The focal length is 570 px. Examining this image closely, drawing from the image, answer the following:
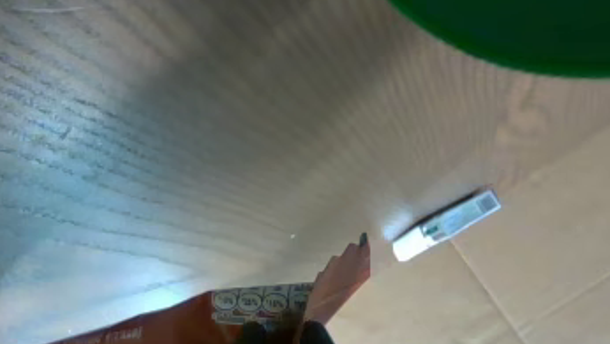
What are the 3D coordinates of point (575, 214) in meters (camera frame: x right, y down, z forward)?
(0.379, 0.058, 0.825)

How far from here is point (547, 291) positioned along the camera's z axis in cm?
82.2

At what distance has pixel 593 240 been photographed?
2.680 ft

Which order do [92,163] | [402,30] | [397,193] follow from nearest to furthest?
[92,163] → [402,30] → [397,193]

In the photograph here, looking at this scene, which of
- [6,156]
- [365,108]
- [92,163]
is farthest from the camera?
[365,108]

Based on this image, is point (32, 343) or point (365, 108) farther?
point (32, 343)

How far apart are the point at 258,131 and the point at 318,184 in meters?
0.093

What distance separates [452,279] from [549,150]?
248 millimetres

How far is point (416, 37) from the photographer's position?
0.598ft

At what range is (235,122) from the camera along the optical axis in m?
0.163

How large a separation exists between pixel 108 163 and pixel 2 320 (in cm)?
9.6

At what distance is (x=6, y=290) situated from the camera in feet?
0.586

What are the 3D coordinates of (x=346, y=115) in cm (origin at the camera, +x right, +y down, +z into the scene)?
(1.5, -2.1, 21.0)

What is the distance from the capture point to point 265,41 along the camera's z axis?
0.135m

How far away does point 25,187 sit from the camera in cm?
13.2

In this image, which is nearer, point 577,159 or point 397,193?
point 397,193

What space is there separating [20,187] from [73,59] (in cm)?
4.4

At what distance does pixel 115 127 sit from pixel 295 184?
12.4 centimetres

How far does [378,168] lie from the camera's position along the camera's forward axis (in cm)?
30.7

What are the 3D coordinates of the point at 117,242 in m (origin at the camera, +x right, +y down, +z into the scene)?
(-0.065, 0.024, 0.195)

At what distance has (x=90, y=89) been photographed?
114 mm

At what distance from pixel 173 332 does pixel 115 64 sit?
0.055m

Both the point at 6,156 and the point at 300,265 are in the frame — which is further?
the point at 300,265
